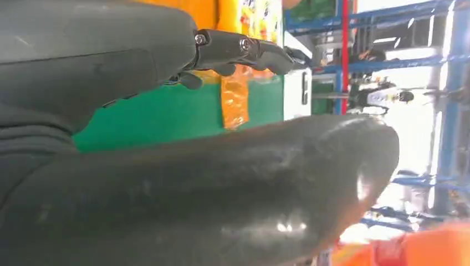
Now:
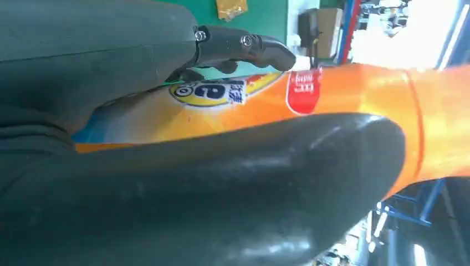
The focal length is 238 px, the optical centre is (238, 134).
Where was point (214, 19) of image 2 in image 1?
[220, 130]
